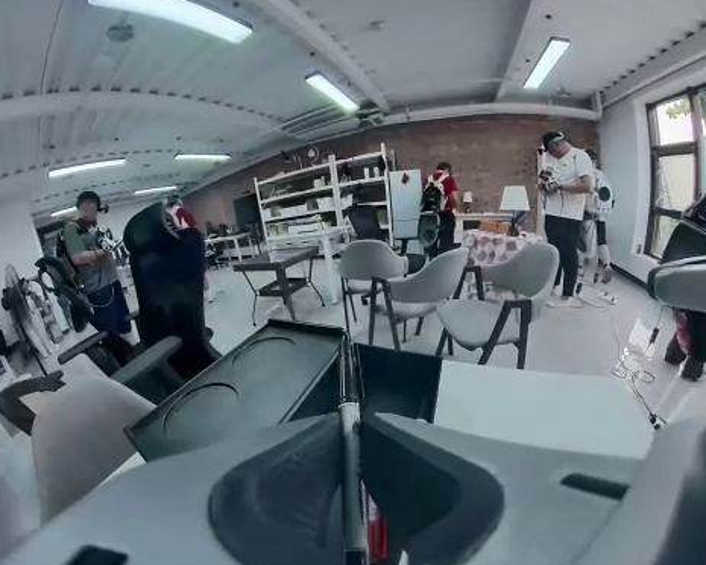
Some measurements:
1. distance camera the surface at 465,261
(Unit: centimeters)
109.5
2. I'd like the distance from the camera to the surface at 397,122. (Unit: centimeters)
376.6
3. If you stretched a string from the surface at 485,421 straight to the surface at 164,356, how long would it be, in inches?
26.7
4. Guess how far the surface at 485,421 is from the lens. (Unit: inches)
8.3
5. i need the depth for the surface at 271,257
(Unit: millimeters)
2026
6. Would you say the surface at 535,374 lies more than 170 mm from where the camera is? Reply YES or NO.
YES
